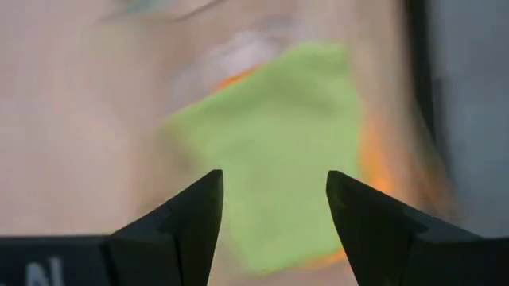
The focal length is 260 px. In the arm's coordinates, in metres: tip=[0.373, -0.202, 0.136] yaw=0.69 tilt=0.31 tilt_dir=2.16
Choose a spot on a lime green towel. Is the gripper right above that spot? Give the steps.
Lime green towel: at (271, 130)
Where the gripper would land: (261, 154)
Offset right in the picture ≈ 0.009 m
Offset up in the picture ≈ 0.024 m
Picture right, in the arm's axes = (cos(yaw), sin(yaw)) = (cos(0.69), sin(0.69)) = (0.771, 0.637)
Picture up, in the arm's axes = (-sin(yaw), cos(yaw)) = (-0.637, 0.771)
Move = offset right × picture right + offset up × picture up = 0.009 × (0.771, 0.637) + 0.024 × (-0.637, 0.771) = (-0.008, 0.024) m
Goal = tip + move = (0.373, -0.202) + (-0.008, 0.024) = (0.365, -0.178) m
Distance to move = √((-0.008)² + 0.024²) = 0.025 m
Lined up (within 0.02 m)? 0.025 ≥ 0.02, so no
